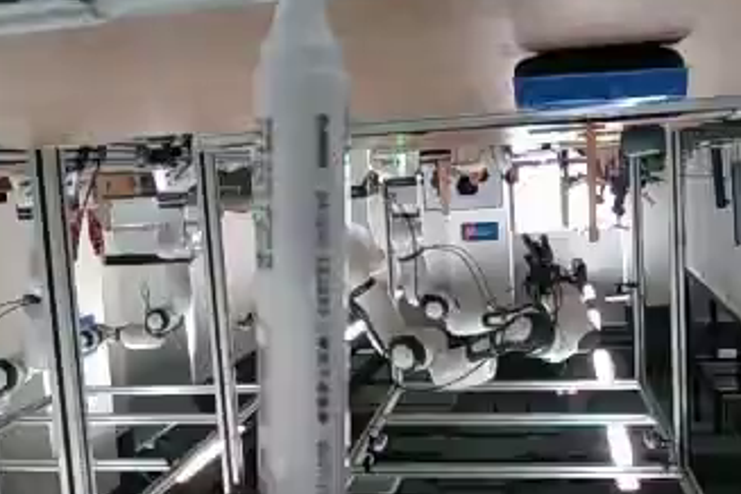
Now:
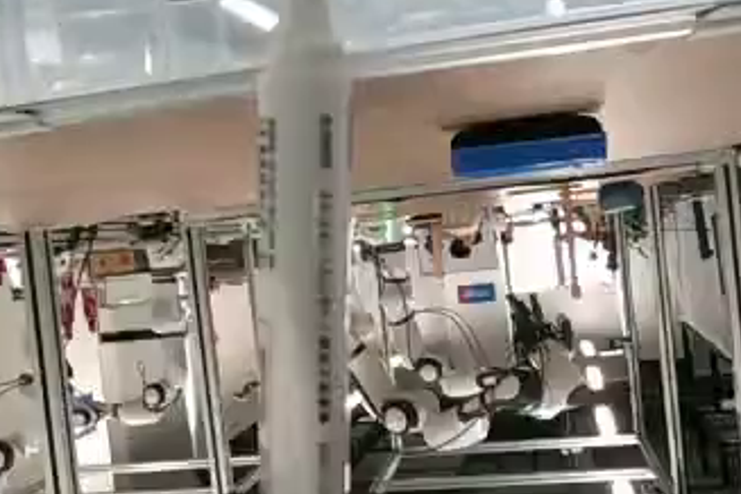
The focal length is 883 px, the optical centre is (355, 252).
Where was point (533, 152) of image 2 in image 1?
[605, 86]
